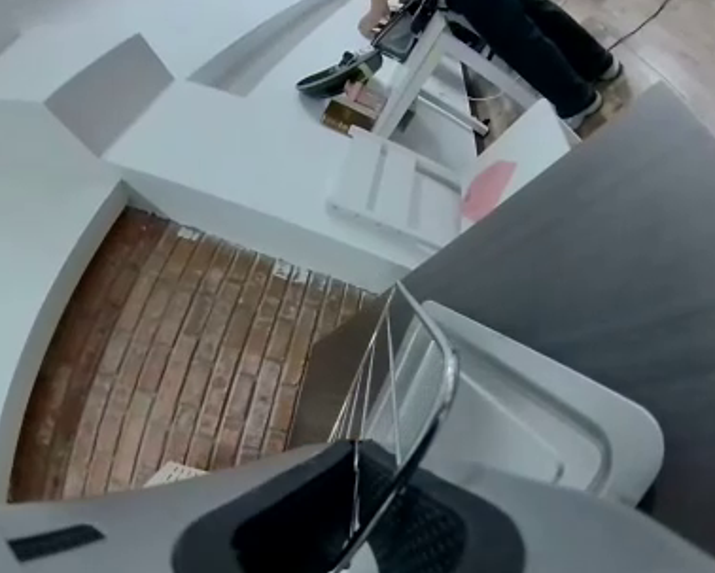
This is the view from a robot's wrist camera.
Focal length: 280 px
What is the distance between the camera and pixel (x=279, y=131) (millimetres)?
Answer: 795mm.
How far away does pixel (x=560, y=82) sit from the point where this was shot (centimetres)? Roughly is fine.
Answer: 83cm.
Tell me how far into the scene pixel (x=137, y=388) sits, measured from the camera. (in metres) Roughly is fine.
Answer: 0.58m.
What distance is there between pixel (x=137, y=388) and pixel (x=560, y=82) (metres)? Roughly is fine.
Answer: 1.70m.
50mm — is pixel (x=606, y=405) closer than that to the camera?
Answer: No.
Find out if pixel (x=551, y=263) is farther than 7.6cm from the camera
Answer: Yes.
